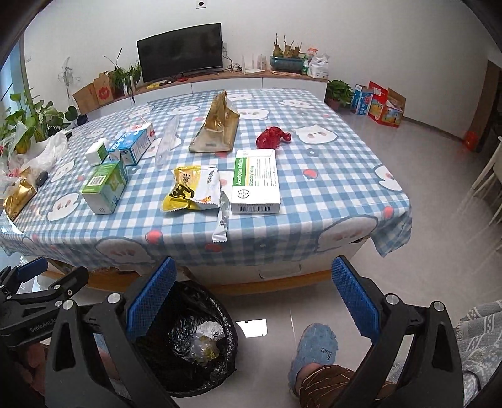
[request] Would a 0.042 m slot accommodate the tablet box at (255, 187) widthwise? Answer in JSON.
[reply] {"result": false}
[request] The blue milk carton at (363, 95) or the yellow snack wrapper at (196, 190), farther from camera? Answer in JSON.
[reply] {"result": "blue milk carton"}
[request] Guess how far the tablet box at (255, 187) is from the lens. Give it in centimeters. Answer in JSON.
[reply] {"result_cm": 24.8}
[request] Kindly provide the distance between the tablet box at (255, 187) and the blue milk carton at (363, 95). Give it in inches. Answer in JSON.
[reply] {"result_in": 81.1}
